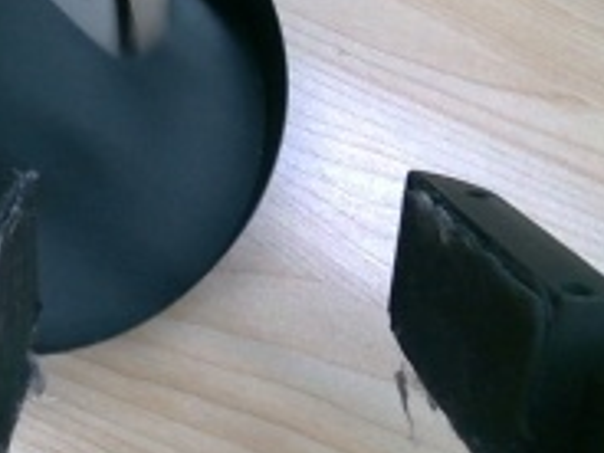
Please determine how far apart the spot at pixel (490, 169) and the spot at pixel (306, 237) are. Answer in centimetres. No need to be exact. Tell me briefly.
That's roughly 6 centimetres.
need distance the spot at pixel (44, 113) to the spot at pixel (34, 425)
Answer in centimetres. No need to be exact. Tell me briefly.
About 9 centimetres, straight-line.
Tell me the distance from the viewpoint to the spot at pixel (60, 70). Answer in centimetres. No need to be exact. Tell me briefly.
22 centimetres, roughly.
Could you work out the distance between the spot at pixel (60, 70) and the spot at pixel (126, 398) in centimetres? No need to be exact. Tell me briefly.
I'd say 10 centimetres.
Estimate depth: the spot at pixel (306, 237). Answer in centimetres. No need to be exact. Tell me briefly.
I'd estimate 22 centimetres.
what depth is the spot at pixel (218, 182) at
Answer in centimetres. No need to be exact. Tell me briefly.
Around 22 centimetres.
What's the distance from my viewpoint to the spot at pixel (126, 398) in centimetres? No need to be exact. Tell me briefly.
20 centimetres from the camera.
